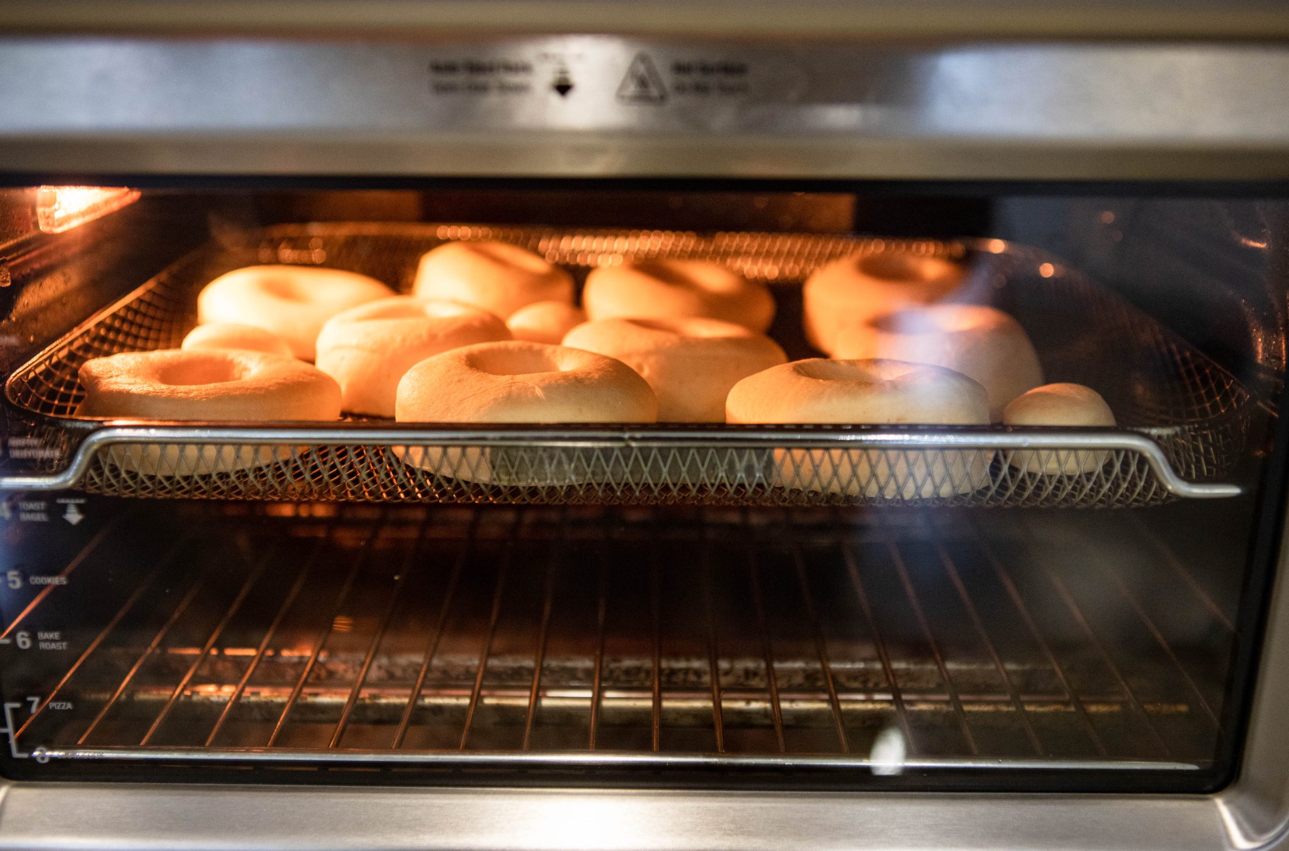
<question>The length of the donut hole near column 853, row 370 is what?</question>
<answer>approximately 1.7 inches</answer>
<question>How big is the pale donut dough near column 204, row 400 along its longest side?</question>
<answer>approximately 3.3 inches</answer>
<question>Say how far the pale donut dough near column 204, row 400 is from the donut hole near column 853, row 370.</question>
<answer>approximately 8.3 inches</answer>
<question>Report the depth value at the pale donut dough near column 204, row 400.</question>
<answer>approximately 17.9 inches</answer>
